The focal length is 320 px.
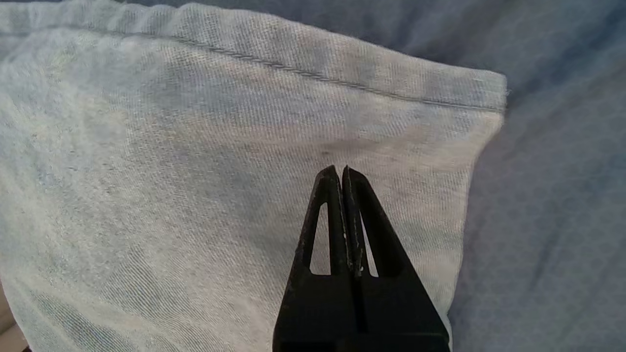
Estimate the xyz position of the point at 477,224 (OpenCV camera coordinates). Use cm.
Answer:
(7.9, 2.3, 15.3)

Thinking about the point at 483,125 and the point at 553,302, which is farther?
the point at 553,302

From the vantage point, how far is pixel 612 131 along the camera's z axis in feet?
0.41

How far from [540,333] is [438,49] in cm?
15.6

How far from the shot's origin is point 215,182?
0.13m

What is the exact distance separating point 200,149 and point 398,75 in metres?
0.08

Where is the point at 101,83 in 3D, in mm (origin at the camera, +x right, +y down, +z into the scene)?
(-83, -36, 123)

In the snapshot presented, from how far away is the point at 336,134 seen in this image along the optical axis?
0.12 metres

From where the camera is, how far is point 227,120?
117mm

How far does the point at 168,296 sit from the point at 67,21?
125 mm

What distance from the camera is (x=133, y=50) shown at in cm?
11.8

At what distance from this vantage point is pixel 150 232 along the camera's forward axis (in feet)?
0.42

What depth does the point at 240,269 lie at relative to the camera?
0.13 metres

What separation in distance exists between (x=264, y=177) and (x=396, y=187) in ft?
0.18

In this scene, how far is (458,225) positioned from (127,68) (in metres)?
0.15

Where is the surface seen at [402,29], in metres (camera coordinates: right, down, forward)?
(0.036, -0.060, 0.129)

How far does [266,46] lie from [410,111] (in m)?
0.06

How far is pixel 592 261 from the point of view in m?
0.15

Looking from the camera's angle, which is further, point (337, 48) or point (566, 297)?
point (566, 297)

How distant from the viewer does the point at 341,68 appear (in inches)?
4.52
